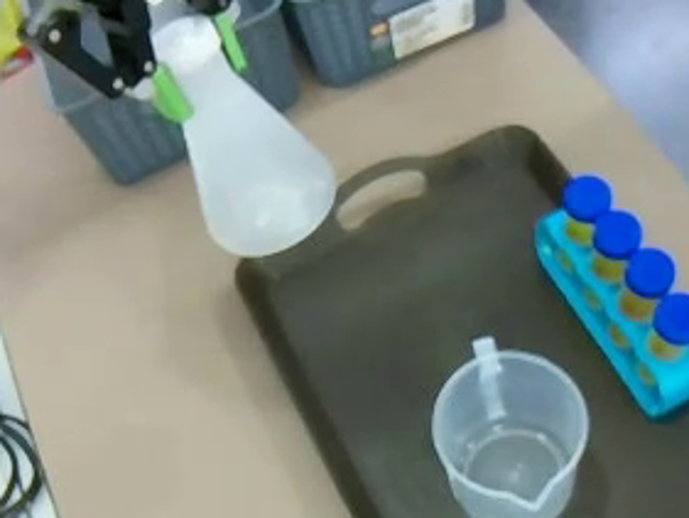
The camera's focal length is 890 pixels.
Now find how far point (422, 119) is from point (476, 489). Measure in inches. about 16.3 inches
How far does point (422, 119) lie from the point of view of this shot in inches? about 32.5 inches
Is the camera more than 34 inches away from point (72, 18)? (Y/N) N
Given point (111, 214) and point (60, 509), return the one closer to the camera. point (60, 509)
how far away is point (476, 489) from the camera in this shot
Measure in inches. about 20.1 inches
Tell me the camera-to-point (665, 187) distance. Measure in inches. about 28.9 inches
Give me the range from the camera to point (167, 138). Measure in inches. about 32.5 inches
